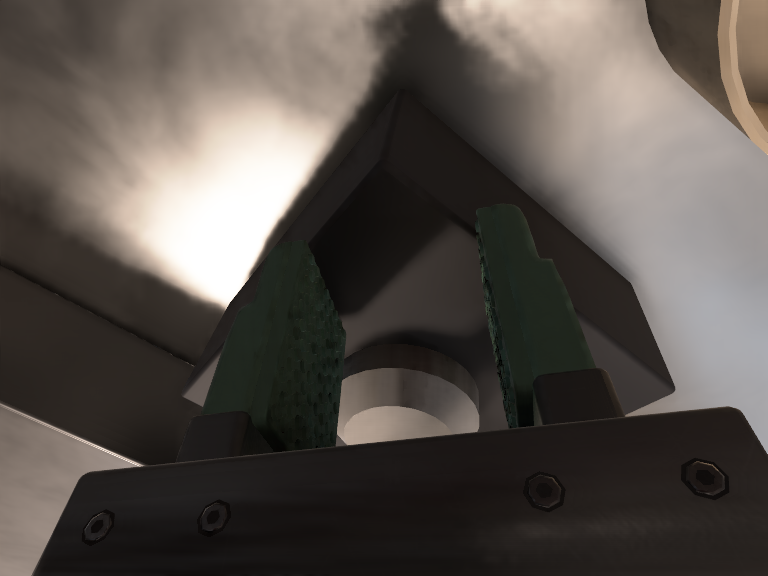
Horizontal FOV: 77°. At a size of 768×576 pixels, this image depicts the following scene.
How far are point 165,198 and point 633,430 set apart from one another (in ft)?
0.616

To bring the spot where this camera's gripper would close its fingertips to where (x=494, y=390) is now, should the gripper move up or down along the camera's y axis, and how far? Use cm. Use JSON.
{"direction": "down", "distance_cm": 3.7}

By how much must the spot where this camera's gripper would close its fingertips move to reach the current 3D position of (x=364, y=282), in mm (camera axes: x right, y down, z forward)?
(-11, 1, 8)

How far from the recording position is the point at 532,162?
16.7 cm

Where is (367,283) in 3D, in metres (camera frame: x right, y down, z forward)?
(-0.005, -0.001, 0.139)

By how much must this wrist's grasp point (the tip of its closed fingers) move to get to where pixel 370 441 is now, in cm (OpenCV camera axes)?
(-1.0, 5.3, 2.8)

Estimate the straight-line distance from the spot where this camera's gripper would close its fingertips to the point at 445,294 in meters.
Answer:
0.015

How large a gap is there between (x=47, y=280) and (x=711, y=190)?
28.5 cm

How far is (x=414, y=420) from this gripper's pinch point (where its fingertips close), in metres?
0.047

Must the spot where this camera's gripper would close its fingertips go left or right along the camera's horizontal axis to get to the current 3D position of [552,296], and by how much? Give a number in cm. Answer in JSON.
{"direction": "right", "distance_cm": 2.6}

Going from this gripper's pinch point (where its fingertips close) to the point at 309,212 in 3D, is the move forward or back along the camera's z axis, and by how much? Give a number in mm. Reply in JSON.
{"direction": "forward", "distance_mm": 38}

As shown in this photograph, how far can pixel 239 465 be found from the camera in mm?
70

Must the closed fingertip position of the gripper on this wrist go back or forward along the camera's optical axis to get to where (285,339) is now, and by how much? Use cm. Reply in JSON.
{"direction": "back", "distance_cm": 3.2}

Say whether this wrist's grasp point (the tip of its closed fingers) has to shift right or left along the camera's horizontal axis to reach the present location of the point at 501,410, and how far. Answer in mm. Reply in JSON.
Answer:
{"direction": "right", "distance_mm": 36}

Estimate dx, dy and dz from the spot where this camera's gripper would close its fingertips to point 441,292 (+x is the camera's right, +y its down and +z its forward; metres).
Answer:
(0.011, 0.004, 0.007)

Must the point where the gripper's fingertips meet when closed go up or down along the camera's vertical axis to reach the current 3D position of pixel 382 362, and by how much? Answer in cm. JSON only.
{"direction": "down", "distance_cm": 2.5}

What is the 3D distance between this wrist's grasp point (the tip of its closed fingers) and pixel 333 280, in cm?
2.2

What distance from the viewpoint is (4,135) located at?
0.608ft

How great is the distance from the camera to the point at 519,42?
0.472ft

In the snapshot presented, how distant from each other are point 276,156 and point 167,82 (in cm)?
4.2
